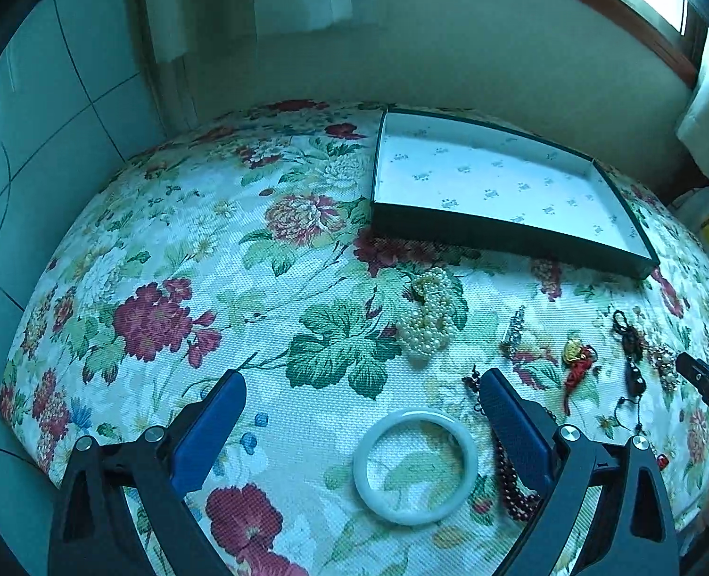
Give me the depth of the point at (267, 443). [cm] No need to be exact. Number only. 15
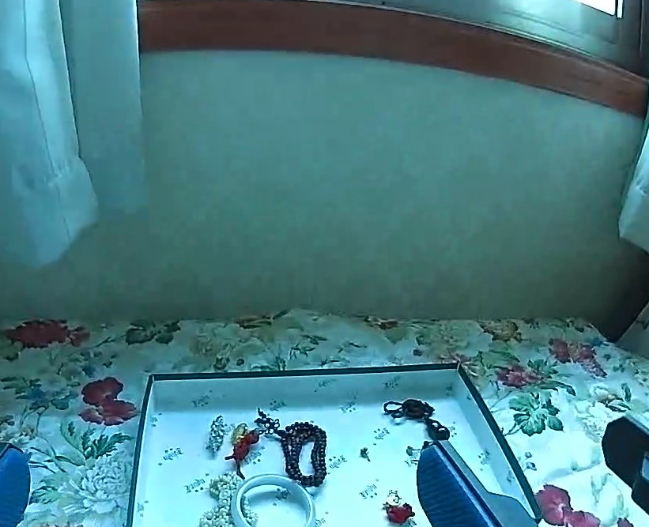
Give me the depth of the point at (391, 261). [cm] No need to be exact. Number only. 73
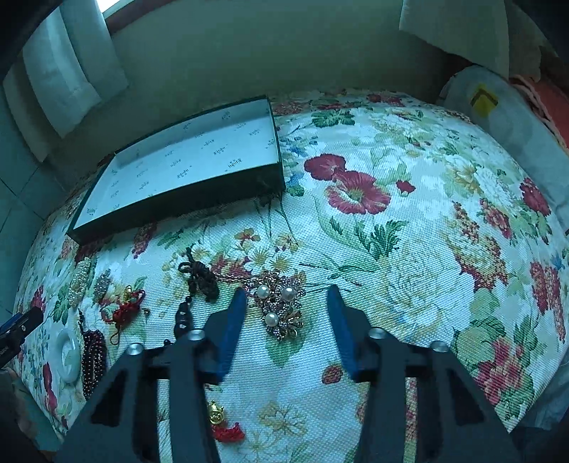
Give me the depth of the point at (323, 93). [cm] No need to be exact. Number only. 42
